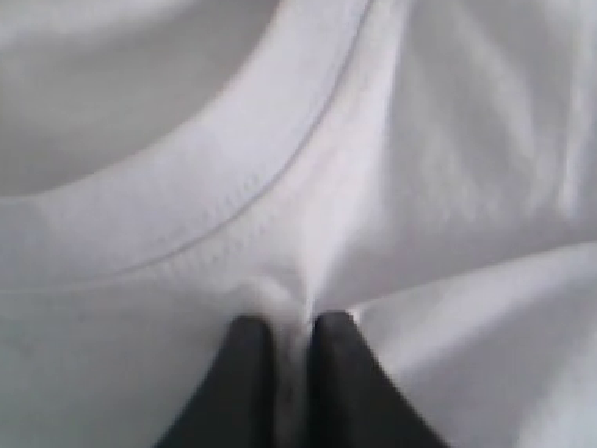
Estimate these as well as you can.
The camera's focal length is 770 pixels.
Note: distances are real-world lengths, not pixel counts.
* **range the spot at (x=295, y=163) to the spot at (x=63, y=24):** 1.9 in.
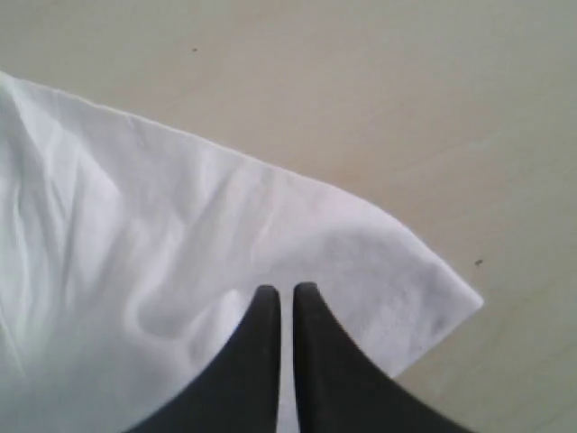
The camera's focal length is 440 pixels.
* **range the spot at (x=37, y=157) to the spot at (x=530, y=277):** 7.6 in.
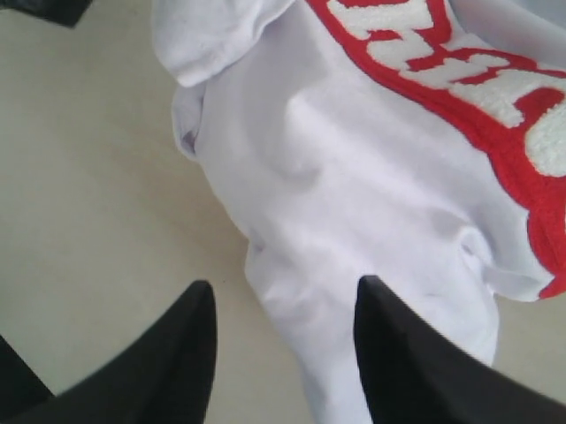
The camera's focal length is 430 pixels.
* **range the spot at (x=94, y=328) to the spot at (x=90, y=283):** 1.4 in.
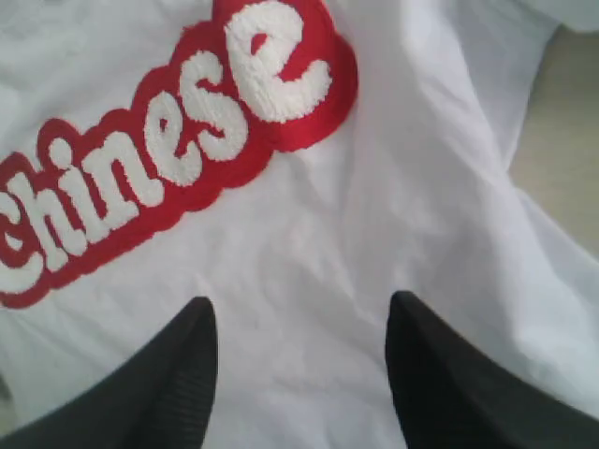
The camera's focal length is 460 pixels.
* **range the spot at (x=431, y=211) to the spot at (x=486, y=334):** 1.8 in.
